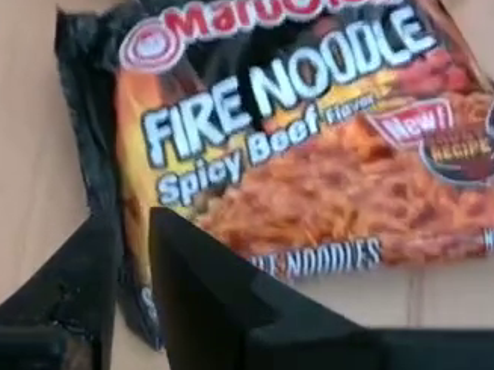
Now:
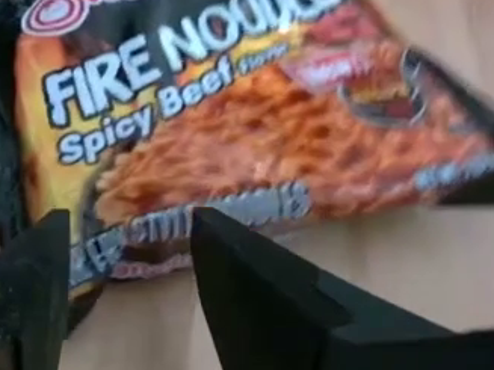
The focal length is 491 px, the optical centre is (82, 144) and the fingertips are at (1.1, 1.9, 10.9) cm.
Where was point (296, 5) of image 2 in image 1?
[387, 49]
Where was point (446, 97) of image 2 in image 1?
out of view
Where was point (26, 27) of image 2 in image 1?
[124, 61]
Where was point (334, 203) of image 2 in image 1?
[404, 257]
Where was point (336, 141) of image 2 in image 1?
[411, 200]
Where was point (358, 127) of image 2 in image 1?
[434, 187]
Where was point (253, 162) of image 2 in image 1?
[332, 216]
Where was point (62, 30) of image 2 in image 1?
[159, 68]
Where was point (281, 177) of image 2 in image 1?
[357, 233]
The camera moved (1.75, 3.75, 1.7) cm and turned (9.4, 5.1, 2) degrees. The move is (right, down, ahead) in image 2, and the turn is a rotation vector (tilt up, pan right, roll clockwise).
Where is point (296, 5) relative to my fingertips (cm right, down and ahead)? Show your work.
In image 1: (387, 49)
Lens distortion: small
Without the rotation = (387, 49) rotated by (-9.4, -5.1, -2) degrees = (323, 124)
Parallax in y = 124 - 5 = 119 px
Pixels from centre = 124 - 144 = -20 px
Depth = (focal length * move down - pixels from centre * move ahead) / parallax = (491 * 3.75 - (-20) * 1.7) / 119 = (1841.25 - (-34)) / 119 = 1875.25 / 119 = 15.8 cm
Right of the camera = (x - centre x) * depth / focal length = (296 - 82) * 15.8 / 491 = 6.9 cm
Down from the camera = (y - centre y) * depth / focal length = (5 - 144) * 15.8 / 491 = -4.5 cm
Offset = (right, down, depth) - fingertips = (6.9, -4.5, 15.8) - (1.1, 1.9, 10.9) = (5.8, -6.4, 4.9) cm
If I closed now, would that point be between the fingertips? no
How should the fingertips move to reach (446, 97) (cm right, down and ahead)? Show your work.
In image 1: out of view, so can't triangulate
Depth ≈ 13.7 cm
Right of the camera = (x - centre x) * depth / focal length = (446 - 82) * 13.7 / 491 = 10.2 cm
Down from the camera = (y - centre y) * depth / focal length = (97 - 144) * 13.7 / 491 = -1.3 cm
Offset = (right, down, depth) - fingertips = (10.2, -1.3, 13.7) - (1.1, 1.9, 10.9) = (9.1, -3.2, 2.8) cm
If I closed now, would that point be between the fingertips? no
